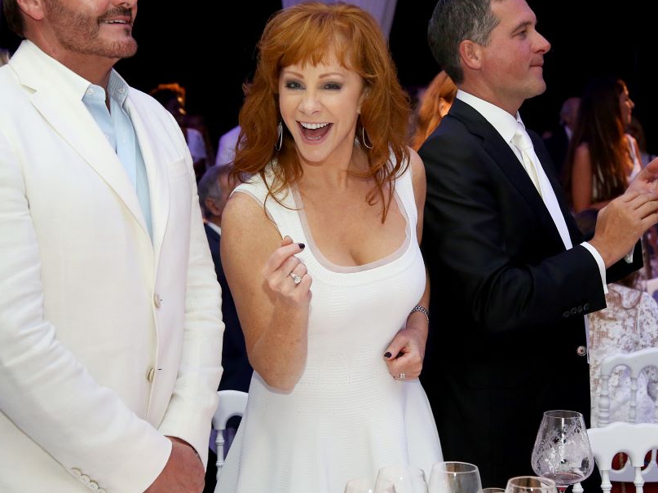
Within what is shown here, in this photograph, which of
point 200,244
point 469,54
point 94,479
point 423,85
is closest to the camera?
point 94,479

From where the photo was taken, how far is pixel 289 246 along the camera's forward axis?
1979 mm

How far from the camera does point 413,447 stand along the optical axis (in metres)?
2.49

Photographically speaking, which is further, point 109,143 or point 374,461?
point 374,461

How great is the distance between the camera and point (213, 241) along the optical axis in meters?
4.02

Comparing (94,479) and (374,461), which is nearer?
(94,479)

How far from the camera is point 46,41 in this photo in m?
1.98

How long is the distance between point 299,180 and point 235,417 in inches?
71.7

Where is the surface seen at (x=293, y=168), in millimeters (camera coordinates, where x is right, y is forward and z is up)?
(-84, 2511, 187)

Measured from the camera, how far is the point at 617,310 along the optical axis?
3881mm

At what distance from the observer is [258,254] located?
7.81ft

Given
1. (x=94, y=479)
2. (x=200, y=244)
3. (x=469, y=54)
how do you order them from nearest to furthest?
(x=94, y=479), (x=200, y=244), (x=469, y=54)

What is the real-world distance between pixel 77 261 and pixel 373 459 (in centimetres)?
91

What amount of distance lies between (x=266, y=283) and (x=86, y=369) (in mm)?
584

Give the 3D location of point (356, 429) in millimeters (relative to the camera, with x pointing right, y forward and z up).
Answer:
(63, 2420, -419)

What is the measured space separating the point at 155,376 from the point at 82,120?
0.50m

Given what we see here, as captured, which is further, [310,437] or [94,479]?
[310,437]

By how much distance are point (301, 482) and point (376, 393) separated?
27 centimetres

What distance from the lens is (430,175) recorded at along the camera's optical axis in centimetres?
268

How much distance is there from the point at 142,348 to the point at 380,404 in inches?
26.9

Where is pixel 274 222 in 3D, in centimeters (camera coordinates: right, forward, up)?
(-13, 242, 5)

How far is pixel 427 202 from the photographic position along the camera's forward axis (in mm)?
2685

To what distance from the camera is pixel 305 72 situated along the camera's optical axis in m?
2.38
